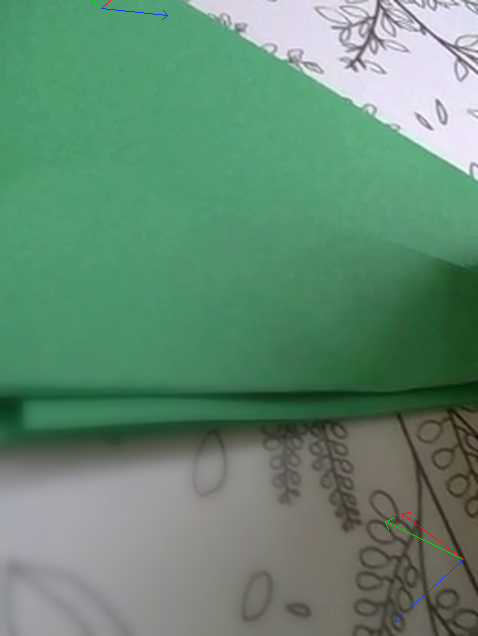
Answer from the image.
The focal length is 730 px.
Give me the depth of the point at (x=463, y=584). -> 7.2 centimeters
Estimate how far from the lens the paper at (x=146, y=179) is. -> 8.7 centimeters
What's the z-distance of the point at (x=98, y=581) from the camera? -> 6.7 centimeters
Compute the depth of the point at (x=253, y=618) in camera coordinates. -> 6.8 centimeters
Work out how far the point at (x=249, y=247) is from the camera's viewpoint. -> 8.6 centimeters
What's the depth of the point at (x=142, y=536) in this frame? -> 7.0 centimeters
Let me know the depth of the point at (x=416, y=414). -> 8.2 centimeters
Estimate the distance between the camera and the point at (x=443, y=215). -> 9.6 centimeters
